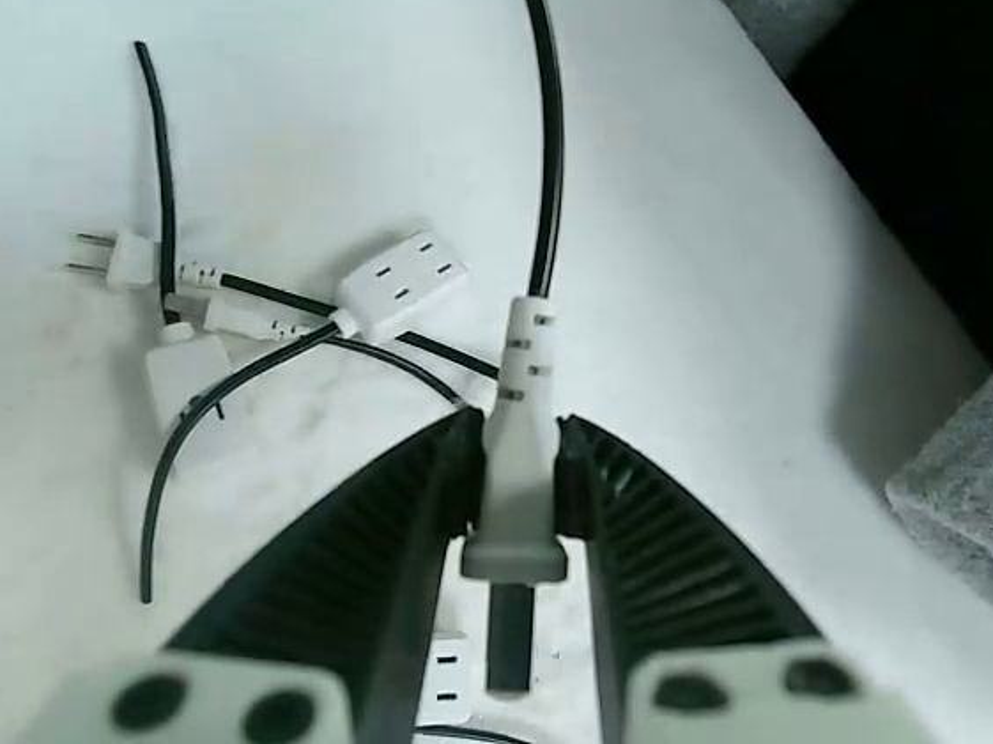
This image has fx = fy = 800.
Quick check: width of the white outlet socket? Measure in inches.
That'd be about 1.2 in.
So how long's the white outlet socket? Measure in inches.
It's about 2.2 in long.
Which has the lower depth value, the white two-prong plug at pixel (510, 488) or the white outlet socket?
The white two-prong plug, I think.
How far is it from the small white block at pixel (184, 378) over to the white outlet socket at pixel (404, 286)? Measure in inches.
Just about 3.5 in.
